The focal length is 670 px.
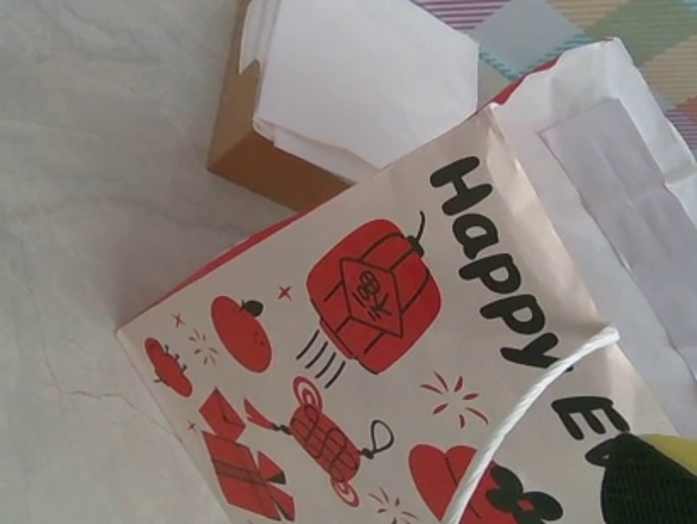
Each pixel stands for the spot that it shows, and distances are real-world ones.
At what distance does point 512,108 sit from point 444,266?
0.166 feet

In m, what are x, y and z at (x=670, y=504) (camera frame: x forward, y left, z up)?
(0.086, -0.038, -0.029)

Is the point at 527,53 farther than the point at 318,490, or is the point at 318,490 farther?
the point at 527,53

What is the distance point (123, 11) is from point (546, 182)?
31.3cm

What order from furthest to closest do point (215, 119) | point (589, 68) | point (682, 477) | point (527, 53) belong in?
point (527, 53) > point (215, 119) > point (589, 68) > point (682, 477)

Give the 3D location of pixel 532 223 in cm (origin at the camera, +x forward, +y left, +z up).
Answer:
(18.6, -4.9, 1.1)

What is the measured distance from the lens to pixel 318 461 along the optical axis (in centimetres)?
29.7

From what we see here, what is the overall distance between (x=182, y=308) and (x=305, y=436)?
0.085m

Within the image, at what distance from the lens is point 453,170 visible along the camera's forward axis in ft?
0.641

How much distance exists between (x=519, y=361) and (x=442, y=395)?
35mm

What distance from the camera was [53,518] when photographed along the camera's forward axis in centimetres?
31.9

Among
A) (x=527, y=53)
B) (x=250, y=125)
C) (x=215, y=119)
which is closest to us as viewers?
(x=250, y=125)

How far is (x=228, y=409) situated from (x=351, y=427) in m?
0.085

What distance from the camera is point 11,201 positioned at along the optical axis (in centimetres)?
35.2

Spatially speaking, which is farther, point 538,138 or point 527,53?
point 527,53

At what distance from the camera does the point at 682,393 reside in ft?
1.063

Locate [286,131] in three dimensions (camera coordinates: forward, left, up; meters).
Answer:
(0.422, 0.040, 0.083)

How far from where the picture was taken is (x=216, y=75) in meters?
0.481

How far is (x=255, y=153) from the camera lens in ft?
1.402

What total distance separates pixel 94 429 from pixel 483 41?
0.607 metres

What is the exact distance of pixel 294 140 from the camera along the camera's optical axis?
425 millimetres

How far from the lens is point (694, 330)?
308 millimetres

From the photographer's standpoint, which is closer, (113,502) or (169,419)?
(113,502)
